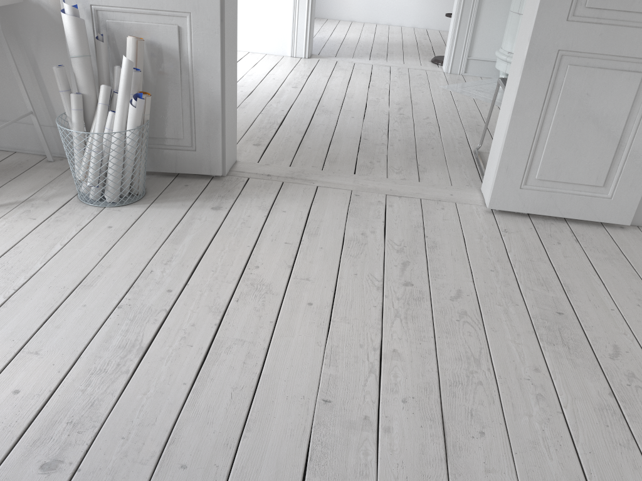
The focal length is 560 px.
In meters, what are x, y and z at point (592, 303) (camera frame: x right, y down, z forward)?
(1.01, 0.24, 2.06)

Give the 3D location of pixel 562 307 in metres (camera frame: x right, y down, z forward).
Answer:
(0.88, 0.25, 2.02)

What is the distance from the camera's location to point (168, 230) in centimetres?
229

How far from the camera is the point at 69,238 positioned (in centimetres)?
217

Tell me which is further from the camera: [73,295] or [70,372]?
[73,295]

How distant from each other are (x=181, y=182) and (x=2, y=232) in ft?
2.68

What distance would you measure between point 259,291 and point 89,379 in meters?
0.63

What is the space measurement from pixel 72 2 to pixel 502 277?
2.10 m

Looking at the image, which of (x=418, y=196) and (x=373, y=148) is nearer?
(x=418, y=196)

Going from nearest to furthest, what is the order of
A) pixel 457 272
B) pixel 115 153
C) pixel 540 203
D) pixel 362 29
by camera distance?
1. pixel 457 272
2. pixel 115 153
3. pixel 540 203
4. pixel 362 29

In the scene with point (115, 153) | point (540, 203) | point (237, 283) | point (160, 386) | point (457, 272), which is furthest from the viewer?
point (540, 203)

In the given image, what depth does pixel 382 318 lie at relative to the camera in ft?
6.30

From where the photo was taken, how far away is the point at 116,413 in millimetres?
1440

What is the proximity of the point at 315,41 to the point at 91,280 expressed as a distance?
4.98m

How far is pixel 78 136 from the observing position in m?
2.38

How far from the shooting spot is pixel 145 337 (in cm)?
170

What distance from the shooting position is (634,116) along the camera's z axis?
2387mm

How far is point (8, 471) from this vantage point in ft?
4.17

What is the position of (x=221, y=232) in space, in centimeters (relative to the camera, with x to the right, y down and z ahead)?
(-41, -2, 230)

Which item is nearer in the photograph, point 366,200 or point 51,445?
point 51,445

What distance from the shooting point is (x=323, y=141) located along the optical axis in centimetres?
338

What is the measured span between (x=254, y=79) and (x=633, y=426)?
3.80 m

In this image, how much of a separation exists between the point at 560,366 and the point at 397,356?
1.69 ft
